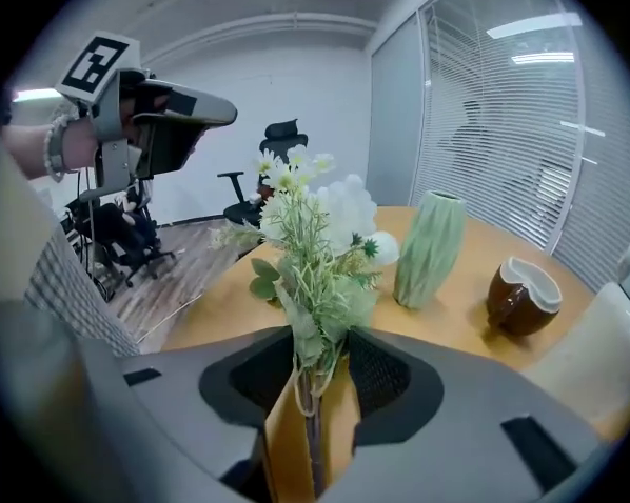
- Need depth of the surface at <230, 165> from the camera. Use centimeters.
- 208.5cm
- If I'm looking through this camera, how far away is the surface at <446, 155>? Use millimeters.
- 760mm
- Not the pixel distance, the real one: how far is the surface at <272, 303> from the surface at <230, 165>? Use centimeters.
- 264.5cm
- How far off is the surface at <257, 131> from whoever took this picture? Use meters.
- 1.856m
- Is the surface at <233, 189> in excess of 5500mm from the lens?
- No
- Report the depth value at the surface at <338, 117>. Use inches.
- 68.4in
